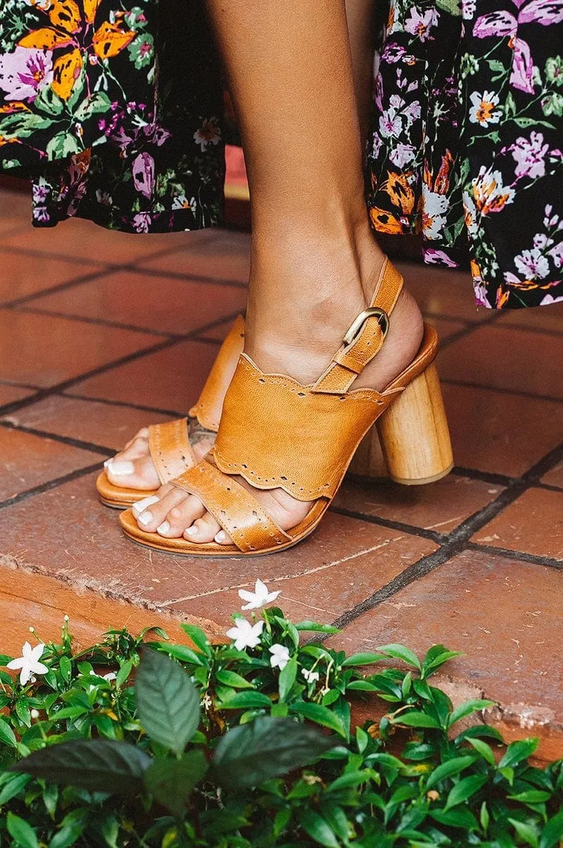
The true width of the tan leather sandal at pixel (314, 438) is 96 millimeters.
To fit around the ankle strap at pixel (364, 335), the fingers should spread 21 millimeters.
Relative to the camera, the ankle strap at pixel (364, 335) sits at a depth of 946 millimeters.
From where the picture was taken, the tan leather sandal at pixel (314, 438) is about 947 millimeters away.
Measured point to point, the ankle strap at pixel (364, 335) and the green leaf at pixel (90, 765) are 339 millimeters apart.
